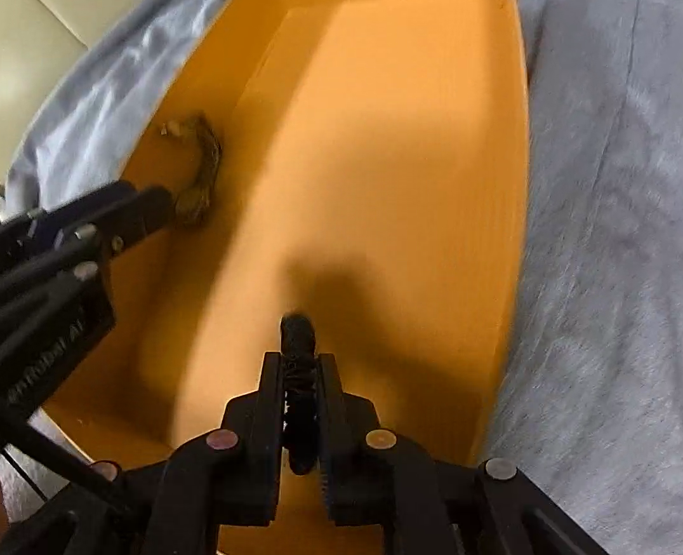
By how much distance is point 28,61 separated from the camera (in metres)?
0.323

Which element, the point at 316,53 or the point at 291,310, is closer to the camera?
the point at 291,310

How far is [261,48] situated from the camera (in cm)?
27.6

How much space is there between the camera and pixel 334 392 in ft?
0.323

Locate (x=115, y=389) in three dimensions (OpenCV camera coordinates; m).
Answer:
(-0.134, 0.070, 0.202)

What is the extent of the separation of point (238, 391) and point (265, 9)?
0.969ft

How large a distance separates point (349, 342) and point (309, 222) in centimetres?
6.7

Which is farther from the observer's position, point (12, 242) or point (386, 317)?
point (386, 317)

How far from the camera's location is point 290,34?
27.8 centimetres

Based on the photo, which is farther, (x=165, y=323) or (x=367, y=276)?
(x=165, y=323)

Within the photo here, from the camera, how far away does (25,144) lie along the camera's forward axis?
34.9 centimetres

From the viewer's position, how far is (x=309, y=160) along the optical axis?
0.219m

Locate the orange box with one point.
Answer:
[517, 169]

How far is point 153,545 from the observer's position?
0.043 metres

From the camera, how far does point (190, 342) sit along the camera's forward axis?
0.664ft

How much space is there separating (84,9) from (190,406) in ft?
1.643

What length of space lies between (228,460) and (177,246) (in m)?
0.190

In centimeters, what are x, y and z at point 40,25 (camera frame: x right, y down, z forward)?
(-37.5, -32.7, 31.1)
